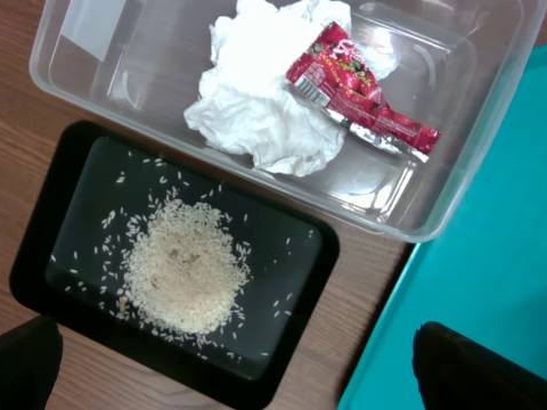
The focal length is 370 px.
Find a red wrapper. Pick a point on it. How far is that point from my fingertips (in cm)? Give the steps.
Where the fingertips would meet: pixel (236, 337), depth: about 9.5 cm
Red wrapper: pixel (331, 74), depth: about 31.3 cm
Ahead = object depth - fingertip depth = 31.3 - 9.5 = 21.8 cm
Right of the fingertips: about 7.8 cm
Down from the fingertips: about -14.6 cm
Total distance = sqrt(ahead^2 + right^2 + down^2) = sqrt(21.8^2 + 7.8^2 + (-14.6)^2) = 27.4 cm
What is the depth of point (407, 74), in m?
0.334
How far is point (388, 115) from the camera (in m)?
0.305
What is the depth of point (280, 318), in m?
0.361
